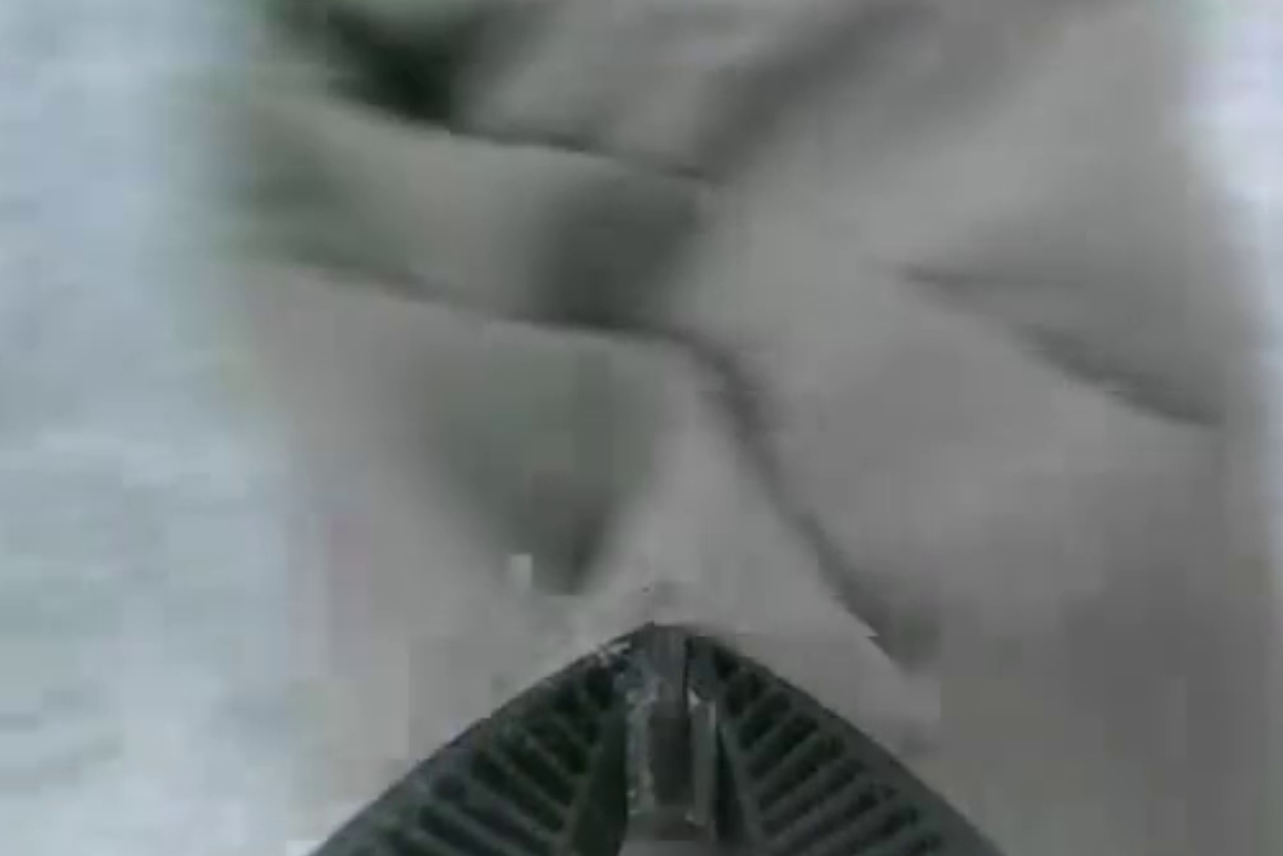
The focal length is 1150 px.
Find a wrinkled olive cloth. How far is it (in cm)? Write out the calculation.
Pixel: (732, 254)
Edges: (301, 559), (1263, 422)
Apparent span = √((1263 − 301)² + (559 − 422)²) = 972 px
Physical span ≈ 12.1 cm
Distance from the camera = focal length × physical span ÷ apparent span = 1150 × 12.1 ÷ 972 = 14.3 cm
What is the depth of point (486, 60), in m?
0.126
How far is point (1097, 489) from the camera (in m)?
0.143
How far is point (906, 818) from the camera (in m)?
0.100
